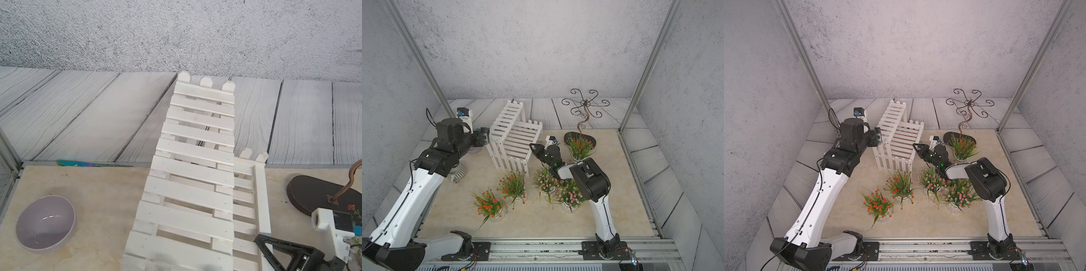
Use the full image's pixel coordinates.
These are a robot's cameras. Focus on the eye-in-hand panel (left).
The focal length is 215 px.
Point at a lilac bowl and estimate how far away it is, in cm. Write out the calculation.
Position in the image: (45, 223)
Endpoints: (29, 203), (61, 242)
Size in the image = √((61 - 29)² + (242 - 203)²) = 50 px
Physical size ≈ 10.2 cm
Distance = focal length × physical size / size in the image = 215 × 10.2 / 50 = 43.9 cm
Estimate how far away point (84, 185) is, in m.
0.561
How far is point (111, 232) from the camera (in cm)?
49.0
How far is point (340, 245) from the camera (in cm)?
37.4
